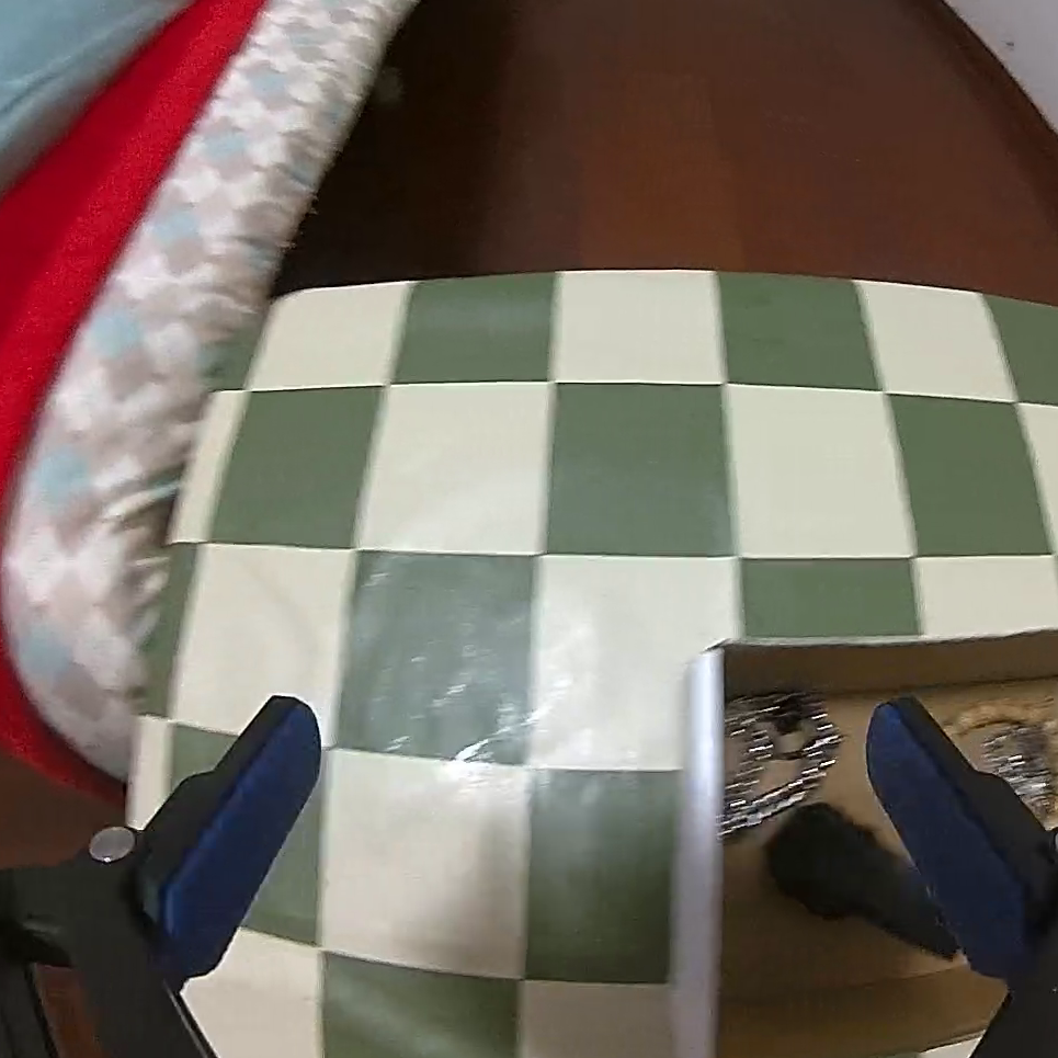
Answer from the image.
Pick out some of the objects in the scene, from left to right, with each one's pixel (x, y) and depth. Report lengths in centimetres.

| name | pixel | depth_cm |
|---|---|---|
| silver metal chain | [764, 729] | 21.7 |
| black handheld tool | [831, 864] | 16.4 |

